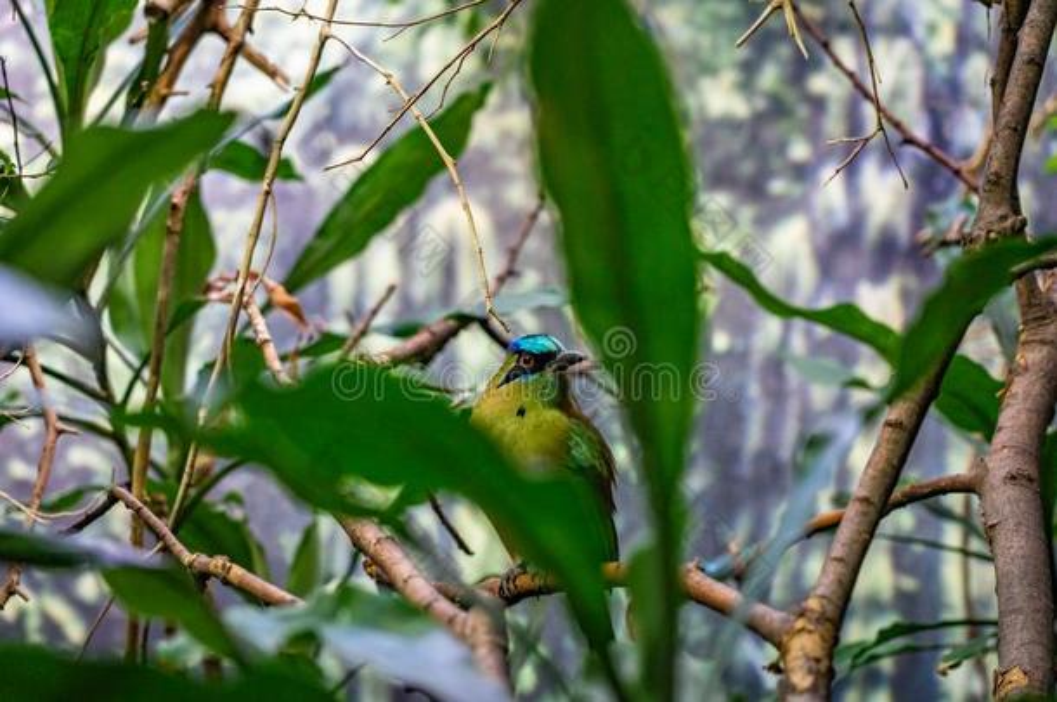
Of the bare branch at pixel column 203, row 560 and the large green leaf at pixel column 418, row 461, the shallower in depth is the large green leaf.
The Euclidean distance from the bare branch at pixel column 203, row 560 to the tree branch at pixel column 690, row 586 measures 369 mm.
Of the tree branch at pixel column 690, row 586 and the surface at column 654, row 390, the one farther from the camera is the tree branch at pixel column 690, row 586.
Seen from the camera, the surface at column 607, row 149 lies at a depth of 1118 mm.
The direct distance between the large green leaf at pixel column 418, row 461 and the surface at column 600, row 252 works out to 151 mm.
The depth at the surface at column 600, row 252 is 1125 mm.
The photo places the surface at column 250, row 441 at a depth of 1161 mm.
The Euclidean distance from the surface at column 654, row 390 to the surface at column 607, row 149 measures 135 mm.
